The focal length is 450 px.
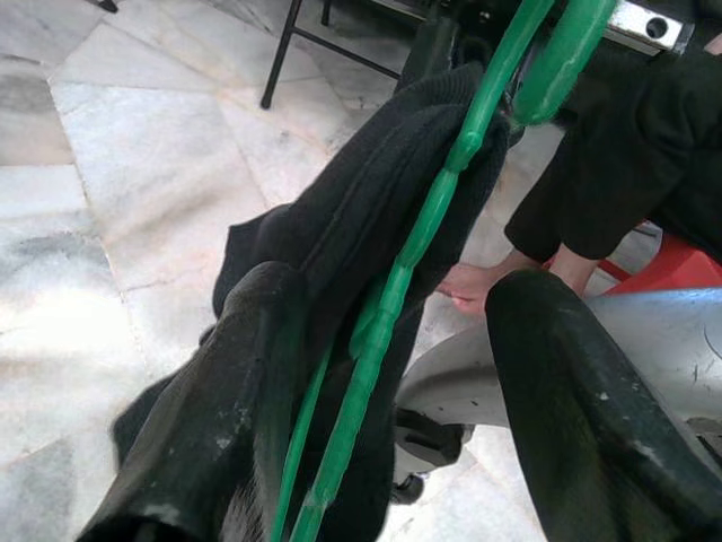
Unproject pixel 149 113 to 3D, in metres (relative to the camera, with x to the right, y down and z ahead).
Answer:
(-0.429, -0.336, 0.921)

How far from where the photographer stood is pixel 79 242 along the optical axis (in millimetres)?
771

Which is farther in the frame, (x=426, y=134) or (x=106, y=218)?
(x=106, y=218)

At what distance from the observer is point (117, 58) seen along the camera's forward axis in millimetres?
953

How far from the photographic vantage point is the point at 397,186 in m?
0.096

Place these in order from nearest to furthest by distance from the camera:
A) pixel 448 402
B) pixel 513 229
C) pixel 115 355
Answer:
pixel 448 402
pixel 115 355
pixel 513 229

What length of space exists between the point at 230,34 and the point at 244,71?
0.122m

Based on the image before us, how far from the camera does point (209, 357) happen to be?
0.065 m

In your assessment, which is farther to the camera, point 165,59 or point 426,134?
point 165,59

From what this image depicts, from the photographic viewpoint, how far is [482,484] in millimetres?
791

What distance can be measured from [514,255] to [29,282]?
84.7 cm

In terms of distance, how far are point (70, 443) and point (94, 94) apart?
0.672m

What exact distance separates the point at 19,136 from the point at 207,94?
36.0 cm

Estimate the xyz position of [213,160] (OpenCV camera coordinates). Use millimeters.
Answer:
(-295, -236, 919)

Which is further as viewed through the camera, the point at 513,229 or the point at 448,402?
the point at 513,229

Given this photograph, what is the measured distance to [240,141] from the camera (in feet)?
3.145

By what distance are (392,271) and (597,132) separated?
66.6 centimetres

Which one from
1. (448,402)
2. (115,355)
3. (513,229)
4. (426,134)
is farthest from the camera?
(513,229)

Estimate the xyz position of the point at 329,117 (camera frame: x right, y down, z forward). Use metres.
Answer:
(-0.067, -0.376, 1.068)

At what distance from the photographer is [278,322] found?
76 millimetres

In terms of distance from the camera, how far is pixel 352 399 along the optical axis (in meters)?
0.102

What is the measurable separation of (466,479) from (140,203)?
0.772m

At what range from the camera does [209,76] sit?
1.006m
